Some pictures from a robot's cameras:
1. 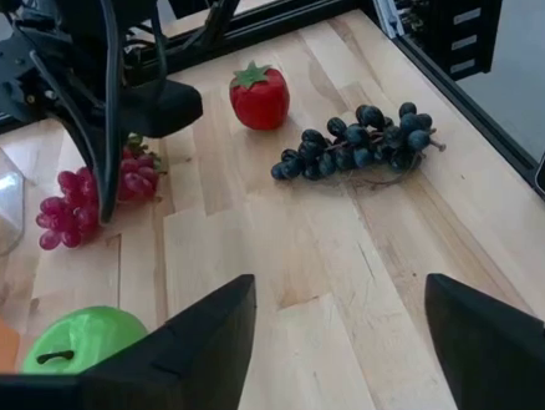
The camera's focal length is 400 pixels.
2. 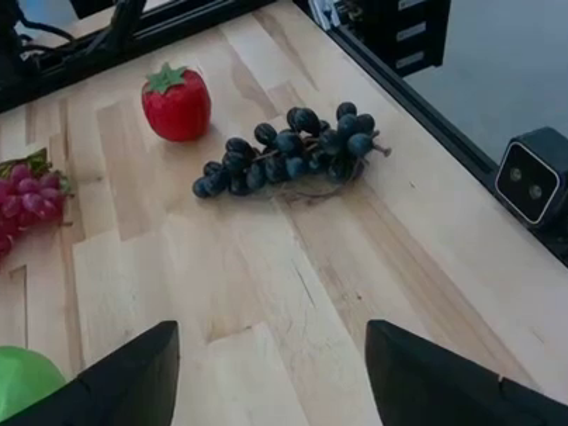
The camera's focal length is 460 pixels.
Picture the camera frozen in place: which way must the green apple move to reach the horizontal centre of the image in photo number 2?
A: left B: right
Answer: B
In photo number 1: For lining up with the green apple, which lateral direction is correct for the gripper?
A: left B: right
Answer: A
